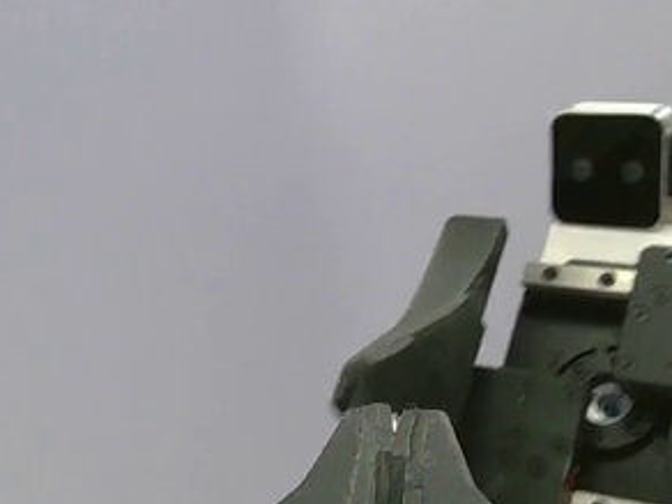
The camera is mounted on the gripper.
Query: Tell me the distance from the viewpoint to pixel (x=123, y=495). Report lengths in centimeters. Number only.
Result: 79.0
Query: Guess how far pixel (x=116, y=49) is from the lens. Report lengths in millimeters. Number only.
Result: 817
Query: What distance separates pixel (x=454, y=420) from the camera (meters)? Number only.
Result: 0.267
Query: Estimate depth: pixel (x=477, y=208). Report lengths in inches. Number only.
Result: 29.7
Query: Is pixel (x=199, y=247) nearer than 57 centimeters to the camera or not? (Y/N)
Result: N.
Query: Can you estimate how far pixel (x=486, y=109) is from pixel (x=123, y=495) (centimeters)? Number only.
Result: 45.4
